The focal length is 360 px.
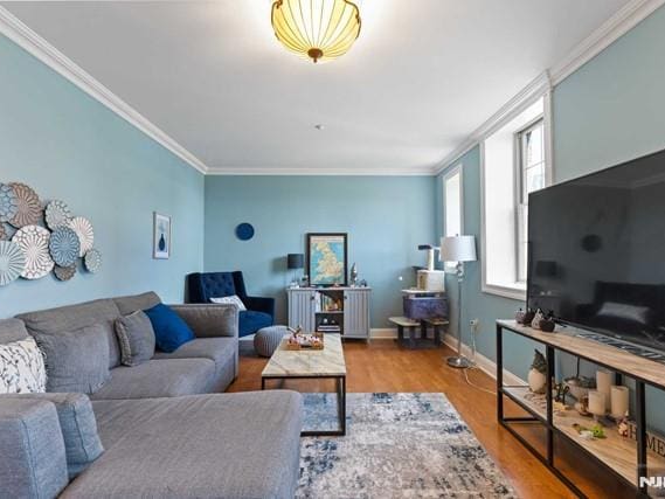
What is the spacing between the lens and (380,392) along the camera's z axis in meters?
3.12

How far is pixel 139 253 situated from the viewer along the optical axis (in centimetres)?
341

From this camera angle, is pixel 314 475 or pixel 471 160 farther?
pixel 471 160

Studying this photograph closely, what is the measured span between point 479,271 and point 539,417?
1.96m

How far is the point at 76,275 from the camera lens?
258 centimetres

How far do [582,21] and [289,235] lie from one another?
160 inches

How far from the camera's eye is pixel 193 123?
11.5 feet

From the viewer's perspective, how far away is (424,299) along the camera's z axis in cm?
471

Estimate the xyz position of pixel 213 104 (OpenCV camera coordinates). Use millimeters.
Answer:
(-1024, -1247, 3079)

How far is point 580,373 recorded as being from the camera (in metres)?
2.28

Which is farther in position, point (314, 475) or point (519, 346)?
point (519, 346)

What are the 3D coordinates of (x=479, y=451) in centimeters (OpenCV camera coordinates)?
(89, 122, 215)

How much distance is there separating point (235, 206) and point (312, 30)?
384 cm

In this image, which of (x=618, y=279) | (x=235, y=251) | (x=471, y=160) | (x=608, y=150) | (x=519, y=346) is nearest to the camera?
(x=618, y=279)

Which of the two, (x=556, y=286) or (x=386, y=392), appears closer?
(x=556, y=286)

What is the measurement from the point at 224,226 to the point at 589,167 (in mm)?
4449

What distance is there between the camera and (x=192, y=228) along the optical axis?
4.85 m

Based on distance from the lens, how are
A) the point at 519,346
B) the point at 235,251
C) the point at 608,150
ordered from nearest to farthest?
the point at 608,150 < the point at 519,346 < the point at 235,251

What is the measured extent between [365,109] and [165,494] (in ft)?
9.88

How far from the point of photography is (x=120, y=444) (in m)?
1.42

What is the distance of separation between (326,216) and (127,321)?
3.27 m

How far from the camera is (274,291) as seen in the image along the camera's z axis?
5.29 metres

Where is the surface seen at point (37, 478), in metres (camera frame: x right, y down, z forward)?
(-0.91, 0.70, 1.11)
